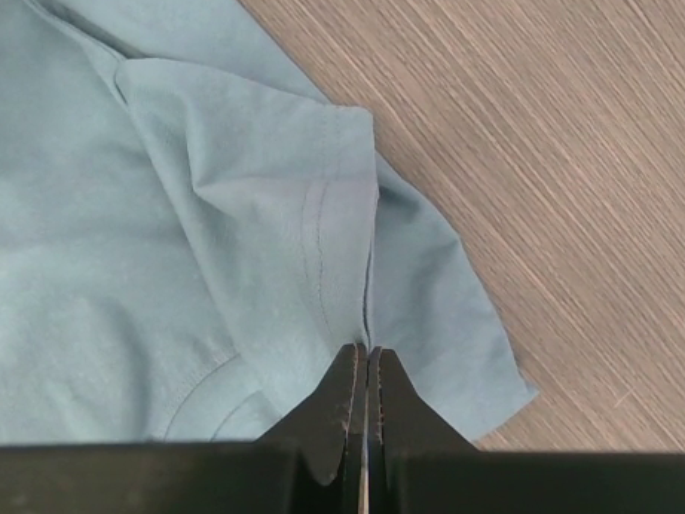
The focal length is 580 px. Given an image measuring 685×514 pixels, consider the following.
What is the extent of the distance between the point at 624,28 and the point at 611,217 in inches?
4.07

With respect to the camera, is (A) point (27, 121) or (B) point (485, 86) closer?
(A) point (27, 121)

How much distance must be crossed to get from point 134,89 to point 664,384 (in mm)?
330

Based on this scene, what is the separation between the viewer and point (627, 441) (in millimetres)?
330

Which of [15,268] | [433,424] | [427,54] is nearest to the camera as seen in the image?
[433,424]

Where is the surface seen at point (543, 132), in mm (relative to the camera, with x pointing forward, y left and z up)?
(314, -110, 67)

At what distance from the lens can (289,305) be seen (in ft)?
0.915

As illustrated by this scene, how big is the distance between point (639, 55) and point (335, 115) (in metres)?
0.176

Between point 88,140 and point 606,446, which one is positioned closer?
point 88,140

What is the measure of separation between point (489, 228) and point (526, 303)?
0.157 feet

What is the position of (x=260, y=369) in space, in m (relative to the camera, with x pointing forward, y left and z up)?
(0.289, 0.040, -0.056)

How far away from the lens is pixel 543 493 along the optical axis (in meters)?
0.032

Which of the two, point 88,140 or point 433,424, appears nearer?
point 433,424

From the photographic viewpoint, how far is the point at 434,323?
0.310m

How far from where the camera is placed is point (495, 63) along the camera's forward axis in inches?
12.19

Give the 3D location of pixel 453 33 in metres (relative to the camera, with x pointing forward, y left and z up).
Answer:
(0.307, -0.059, 0.117)

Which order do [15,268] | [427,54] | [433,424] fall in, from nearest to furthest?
[433,424]
[15,268]
[427,54]

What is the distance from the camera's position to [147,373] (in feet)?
0.956

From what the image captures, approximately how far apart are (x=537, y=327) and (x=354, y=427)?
0.254m

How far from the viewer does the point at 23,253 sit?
0.282 metres

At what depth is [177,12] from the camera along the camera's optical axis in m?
0.292

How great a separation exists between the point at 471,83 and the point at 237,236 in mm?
147

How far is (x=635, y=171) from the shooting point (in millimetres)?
321
